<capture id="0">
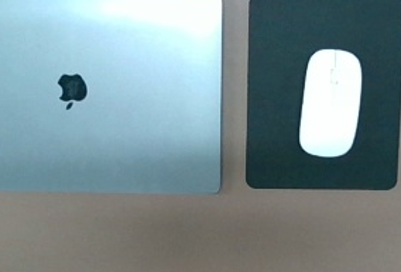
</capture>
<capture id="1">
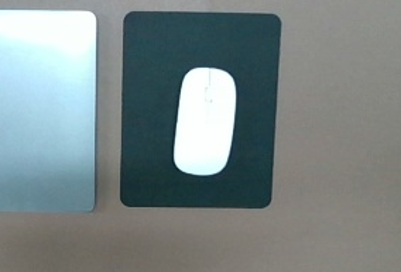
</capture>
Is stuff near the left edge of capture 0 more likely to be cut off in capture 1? yes
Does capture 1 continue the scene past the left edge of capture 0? no
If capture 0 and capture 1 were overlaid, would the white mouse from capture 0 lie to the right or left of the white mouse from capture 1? right
